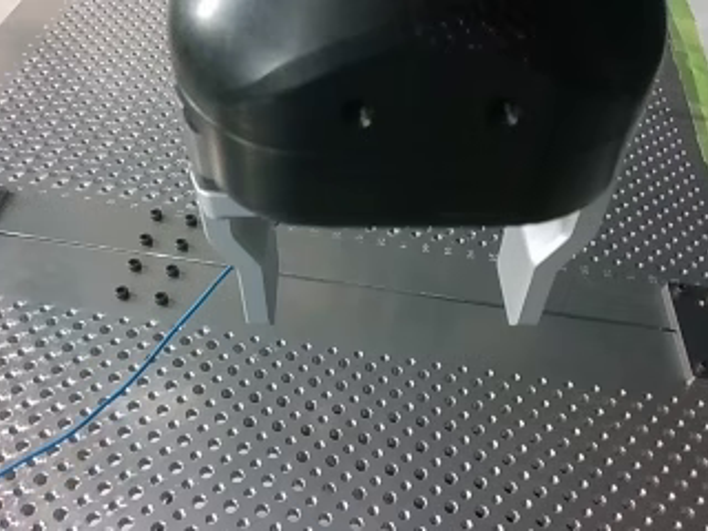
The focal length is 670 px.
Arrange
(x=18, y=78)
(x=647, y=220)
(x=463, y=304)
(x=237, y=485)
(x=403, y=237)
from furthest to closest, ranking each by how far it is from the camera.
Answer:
(x=18, y=78) → (x=647, y=220) → (x=403, y=237) → (x=463, y=304) → (x=237, y=485)

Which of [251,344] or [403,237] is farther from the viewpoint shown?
[403,237]

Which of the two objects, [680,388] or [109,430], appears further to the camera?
[680,388]

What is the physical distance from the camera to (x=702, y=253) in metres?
0.627

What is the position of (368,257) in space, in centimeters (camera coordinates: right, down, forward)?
(1.2, -0.7, 57.7)

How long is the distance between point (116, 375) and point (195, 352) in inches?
2.25

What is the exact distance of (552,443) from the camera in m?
0.475

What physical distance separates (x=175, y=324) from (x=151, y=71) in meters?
0.348

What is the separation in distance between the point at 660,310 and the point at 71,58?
0.639m

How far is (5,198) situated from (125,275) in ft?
0.462

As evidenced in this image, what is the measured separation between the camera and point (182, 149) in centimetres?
64.7

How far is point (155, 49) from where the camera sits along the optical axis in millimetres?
758

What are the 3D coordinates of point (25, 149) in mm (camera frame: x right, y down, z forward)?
(-304, -108, 623)

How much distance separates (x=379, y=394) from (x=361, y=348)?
43mm

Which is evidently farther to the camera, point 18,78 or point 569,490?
point 18,78

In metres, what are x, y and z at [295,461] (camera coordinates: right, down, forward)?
(-0.039, 0.130, 0.442)

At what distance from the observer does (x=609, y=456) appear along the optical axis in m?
0.473

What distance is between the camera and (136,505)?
0.412 m

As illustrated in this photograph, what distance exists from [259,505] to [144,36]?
0.572m

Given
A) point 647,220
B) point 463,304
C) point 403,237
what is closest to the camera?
point 463,304

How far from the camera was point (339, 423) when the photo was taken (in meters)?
0.466

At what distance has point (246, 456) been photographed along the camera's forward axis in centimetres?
44.1

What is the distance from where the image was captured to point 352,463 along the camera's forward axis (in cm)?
44.7
